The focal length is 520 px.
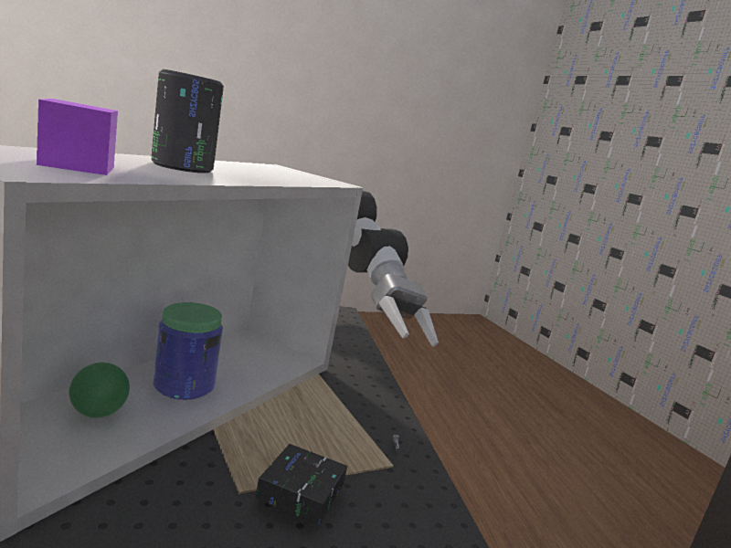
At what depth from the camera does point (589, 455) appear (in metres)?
2.376

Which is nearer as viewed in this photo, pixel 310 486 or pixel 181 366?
pixel 310 486

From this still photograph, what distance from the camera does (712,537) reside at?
3.373ft

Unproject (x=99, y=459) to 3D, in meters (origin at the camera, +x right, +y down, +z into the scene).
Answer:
(-0.292, 0.204, 0.574)

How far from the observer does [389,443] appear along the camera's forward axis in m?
0.750

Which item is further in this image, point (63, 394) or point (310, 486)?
point (63, 394)

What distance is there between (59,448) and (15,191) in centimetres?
32.4

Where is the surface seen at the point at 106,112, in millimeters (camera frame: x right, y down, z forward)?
(-238, -148, 480)

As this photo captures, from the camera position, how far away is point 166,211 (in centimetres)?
74.5

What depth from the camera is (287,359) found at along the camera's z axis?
35.50 inches

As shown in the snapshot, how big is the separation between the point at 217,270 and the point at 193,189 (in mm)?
346

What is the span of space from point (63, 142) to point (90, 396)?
0.300 m

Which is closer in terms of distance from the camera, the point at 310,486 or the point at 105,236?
the point at 310,486

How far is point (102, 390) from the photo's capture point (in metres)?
0.616

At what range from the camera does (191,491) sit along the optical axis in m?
0.581

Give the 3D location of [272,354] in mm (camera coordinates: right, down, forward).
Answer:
(-161, 140, 907)

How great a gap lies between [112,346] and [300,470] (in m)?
0.333

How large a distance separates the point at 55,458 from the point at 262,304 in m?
0.450

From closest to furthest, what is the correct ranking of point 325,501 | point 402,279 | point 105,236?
point 325,501 < point 105,236 < point 402,279

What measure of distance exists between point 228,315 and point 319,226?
23.2 cm

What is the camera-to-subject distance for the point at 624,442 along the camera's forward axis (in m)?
2.559

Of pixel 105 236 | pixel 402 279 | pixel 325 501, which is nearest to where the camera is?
pixel 325 501

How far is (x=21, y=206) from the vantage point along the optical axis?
40.1 centimetres
